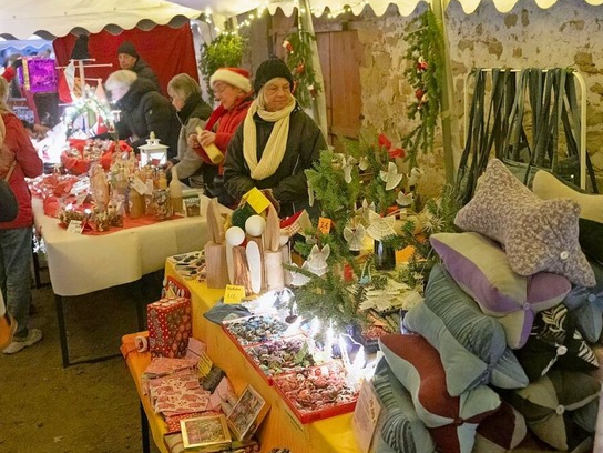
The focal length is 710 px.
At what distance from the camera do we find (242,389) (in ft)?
7.47

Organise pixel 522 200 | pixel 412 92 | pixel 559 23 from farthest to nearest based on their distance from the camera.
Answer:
pixel 412 92
pixel 559 23
pixel 522 200

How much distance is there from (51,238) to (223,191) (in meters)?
1.11

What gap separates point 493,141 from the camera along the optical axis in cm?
304

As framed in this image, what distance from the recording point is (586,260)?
143 cm

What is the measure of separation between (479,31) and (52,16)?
368 centimetres

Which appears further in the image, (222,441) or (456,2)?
(456,2)

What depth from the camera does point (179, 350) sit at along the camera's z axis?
9.25 ft

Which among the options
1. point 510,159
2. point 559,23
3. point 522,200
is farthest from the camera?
point 559,23

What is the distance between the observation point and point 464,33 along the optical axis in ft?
14.2

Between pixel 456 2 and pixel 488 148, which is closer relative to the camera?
pixel 488 148

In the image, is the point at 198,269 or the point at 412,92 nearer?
the point at 198,269

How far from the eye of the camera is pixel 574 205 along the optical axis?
136 cm

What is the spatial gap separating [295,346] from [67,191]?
2864 mm

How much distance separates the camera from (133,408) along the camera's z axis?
143 inches

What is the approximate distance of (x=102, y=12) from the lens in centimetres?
615

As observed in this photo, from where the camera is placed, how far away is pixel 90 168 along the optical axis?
4.59m

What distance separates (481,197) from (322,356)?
2.58 ft

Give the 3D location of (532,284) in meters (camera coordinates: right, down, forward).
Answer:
(0.46, 0.12, 1.40)

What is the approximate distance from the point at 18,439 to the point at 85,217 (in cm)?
119

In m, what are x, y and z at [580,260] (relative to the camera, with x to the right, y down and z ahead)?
(0.55, 0.07, 1.39)

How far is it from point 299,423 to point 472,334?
0.63 m

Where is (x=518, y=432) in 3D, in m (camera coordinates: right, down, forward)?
(0.44, 0.42, 1.42)
